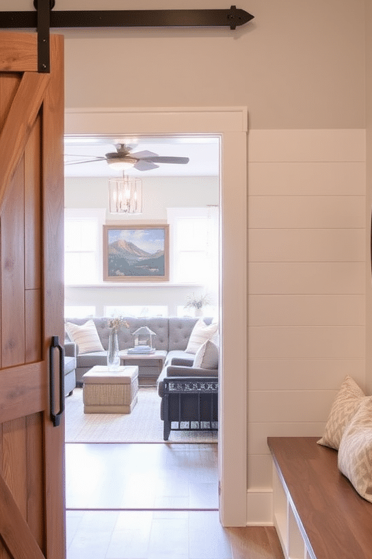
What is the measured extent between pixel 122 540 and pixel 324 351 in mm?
1378

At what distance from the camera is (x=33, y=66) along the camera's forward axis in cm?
257

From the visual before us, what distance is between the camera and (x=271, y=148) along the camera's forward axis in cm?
390

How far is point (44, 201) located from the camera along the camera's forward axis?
8.75 feet

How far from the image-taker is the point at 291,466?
3.43 metres

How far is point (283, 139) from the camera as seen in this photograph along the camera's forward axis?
3895 mm

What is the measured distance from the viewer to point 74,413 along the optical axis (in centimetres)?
765

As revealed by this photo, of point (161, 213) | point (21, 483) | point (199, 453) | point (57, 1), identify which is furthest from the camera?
point (161, 213)

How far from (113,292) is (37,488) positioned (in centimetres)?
785

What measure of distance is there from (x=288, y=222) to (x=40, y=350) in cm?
169

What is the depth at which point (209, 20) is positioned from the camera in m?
3.79

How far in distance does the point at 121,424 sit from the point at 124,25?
165 inches

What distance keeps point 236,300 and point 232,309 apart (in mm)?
52

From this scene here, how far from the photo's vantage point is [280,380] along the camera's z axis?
3.91 metres

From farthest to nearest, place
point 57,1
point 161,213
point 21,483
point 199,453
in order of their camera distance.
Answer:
1. point 161,213
2. point 199,453
3. point 57,1
4. point 21,483

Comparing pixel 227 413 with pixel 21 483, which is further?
pixel 227 413

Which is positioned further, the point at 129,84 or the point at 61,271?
the point at 129,84

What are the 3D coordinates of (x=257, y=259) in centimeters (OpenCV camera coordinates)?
(36, -10, 391)

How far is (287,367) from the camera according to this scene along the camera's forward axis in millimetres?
3909

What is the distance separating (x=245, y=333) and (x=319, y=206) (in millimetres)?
734

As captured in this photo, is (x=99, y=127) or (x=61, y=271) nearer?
(x=61, y=271)

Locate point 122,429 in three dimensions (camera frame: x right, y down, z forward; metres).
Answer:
(-0.56, 1.33, 6.83)

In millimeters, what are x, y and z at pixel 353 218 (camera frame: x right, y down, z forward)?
(835, -301, 3913)
